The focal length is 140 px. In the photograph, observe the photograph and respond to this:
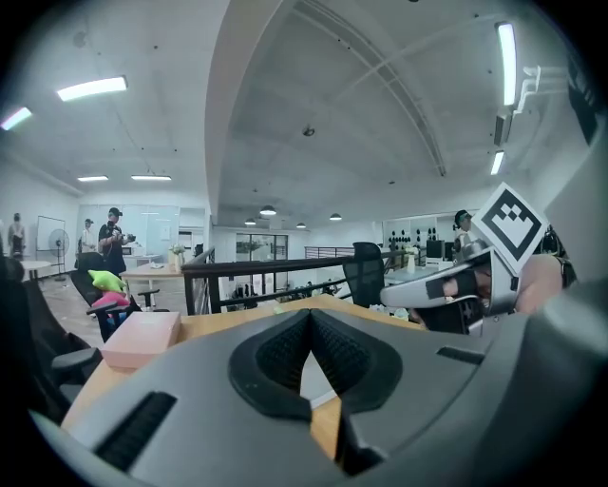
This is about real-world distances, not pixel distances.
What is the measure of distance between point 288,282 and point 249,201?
204.48 inches

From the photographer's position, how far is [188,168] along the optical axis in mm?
3445

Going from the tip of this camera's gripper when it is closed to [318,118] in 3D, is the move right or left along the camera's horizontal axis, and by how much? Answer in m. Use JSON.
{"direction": "right", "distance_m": 0.241}

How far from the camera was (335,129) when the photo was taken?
2.619 metres

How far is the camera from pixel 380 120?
85.78 inches

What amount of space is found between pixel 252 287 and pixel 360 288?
6817 mm

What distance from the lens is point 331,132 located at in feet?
8.908

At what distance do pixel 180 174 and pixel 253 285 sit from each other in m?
5.770

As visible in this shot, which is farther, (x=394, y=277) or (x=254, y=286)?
(x=254, y=286)

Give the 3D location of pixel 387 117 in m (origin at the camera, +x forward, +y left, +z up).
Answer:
(2.066, -1.584, 2.400)

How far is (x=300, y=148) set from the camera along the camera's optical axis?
3.315 metres

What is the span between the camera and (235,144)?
9.558 feet

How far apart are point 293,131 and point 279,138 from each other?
37.9cm

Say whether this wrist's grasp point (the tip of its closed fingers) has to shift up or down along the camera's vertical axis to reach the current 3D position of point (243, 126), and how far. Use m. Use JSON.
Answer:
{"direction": "up", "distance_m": 2.445}

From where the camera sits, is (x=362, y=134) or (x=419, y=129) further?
(x=362, y=134)

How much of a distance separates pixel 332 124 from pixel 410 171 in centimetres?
332.4

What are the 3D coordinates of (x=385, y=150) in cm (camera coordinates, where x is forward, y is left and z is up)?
(314.8, -208.9, 236.0)

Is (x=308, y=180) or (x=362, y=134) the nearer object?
(x=362, y=134)

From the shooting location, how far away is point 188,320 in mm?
542

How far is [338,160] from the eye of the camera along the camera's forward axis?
149.51 inches

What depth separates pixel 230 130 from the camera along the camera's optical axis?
246.5 centimetres

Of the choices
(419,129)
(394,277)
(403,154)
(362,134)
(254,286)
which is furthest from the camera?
(254,286)

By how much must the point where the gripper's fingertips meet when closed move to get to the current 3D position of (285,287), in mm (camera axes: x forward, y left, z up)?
(8284, 1255, -2843)

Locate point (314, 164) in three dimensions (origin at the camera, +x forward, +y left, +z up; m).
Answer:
(4.032, -0.267, 2.296)

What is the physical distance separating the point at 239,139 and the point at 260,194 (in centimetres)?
316.3

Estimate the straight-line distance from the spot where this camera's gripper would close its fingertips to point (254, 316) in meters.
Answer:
0.728

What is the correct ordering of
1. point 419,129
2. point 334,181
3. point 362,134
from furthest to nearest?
point 334,181, point 362,134, point 419,129
